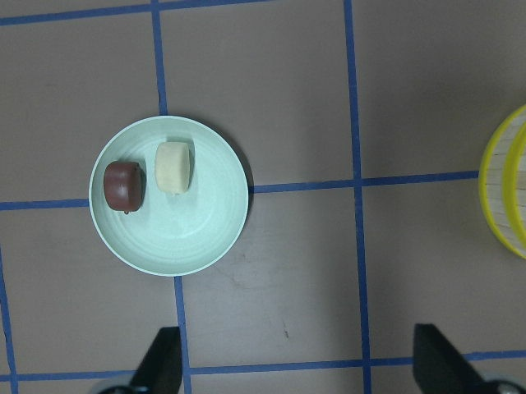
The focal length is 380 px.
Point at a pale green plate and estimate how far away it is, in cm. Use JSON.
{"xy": [177, 234], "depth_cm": 49.9}
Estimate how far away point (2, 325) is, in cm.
52.0
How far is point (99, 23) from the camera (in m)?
0.487
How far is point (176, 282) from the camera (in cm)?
50.6
